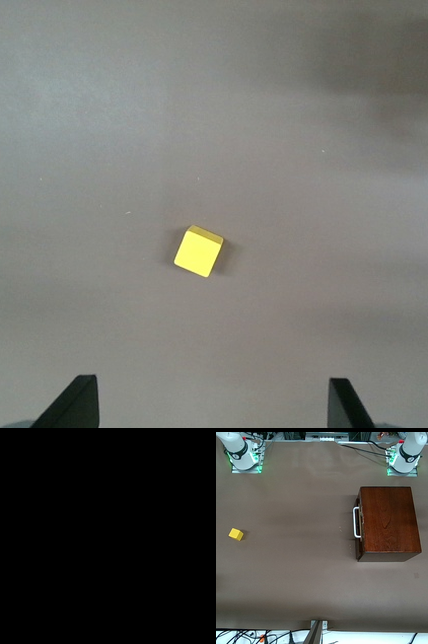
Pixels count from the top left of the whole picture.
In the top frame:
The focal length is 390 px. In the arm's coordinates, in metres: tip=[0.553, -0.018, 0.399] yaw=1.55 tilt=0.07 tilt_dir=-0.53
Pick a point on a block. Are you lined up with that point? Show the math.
Block: at (198, 251)
Where the gripper would land: (242, 236)
Error right in the image ≈ -0.057 m
Error up in the image ≈ -0.011 m
Image right, in the arm's axes = (cos(yaw), sin(yaw)) = (cos(1.55), sin(1.55)) = (0.021, 1.000)
Image up, in the arm's axes = (-sin(yaw), cos(yaw)) = (-1.000, 0.021)
Move = error right * image right + error up * image up = -0.057 * (0.021, 1.000) + (-0.011) * (-1.000, 0.021) = (0.010, -0.057) m
Goal = tip + move = (0.553, -0.018) + (0.010, -0.057) = (0.563, -0.075) m
Distance to move = sqrt(0.010^2 + (-0.057)^2) = 0.058 m
Lined up (within 0.02 m)? 0.058 >= 0.02, so no
